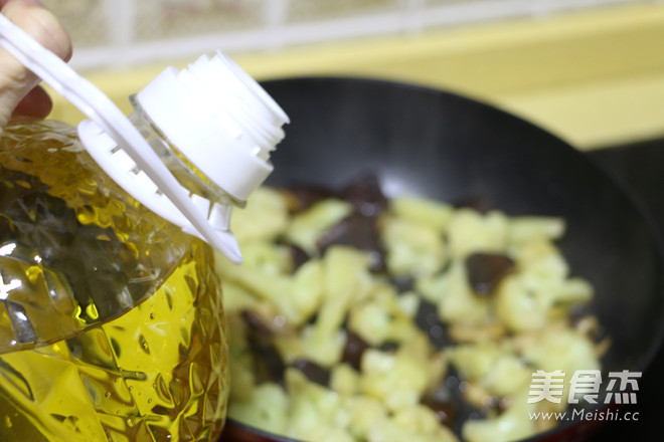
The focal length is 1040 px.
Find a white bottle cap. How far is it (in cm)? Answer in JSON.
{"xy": [217, 121], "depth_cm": 32.5}
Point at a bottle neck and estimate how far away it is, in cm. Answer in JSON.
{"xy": [178, 160], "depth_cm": 33.4}
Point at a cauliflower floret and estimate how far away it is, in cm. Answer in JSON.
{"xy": [397, 373], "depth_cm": 46.8}
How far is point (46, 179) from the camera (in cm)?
35.6
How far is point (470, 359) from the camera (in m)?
0.49
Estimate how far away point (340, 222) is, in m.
0.55
